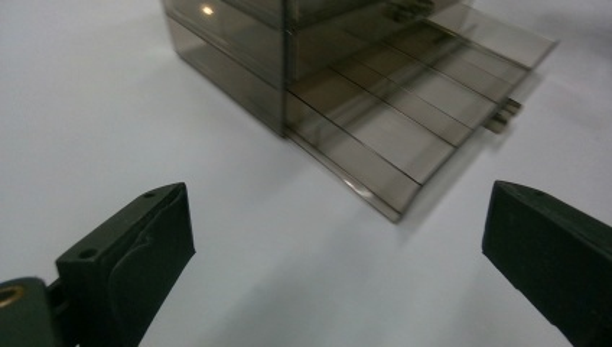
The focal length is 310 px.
point (106, 106) distance from viewpoint - 193 mm.
the smoky drawer box seen at (238, 44) depth estimate - 180 mm.
point (247, 28) camera range - 169 mm.
true distance point (106, 106) to the smoky drawer box seen at (238, 44) - 92 mm.
depth at point (403, 126) - 215 mm.
